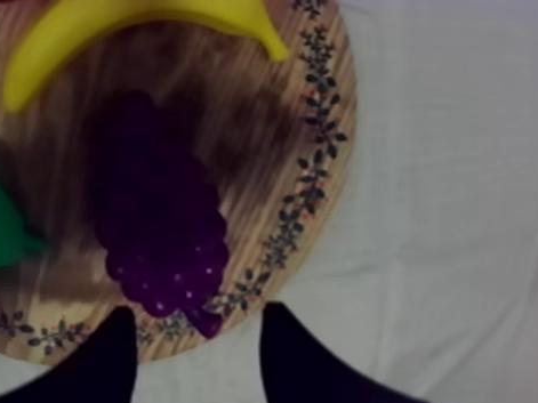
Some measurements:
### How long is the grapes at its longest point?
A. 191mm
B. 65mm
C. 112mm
C.

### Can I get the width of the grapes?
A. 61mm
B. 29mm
A.

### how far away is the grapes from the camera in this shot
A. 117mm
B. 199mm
B.

